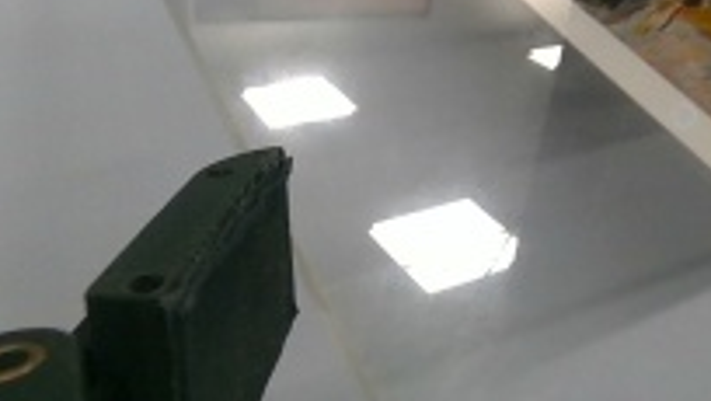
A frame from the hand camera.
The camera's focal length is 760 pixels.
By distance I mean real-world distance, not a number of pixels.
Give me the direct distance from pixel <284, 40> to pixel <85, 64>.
About 4.8 cm.
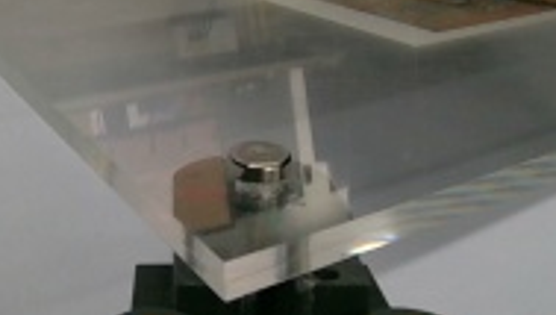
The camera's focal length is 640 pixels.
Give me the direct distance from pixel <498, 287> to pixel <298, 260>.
About 13.6 cm.
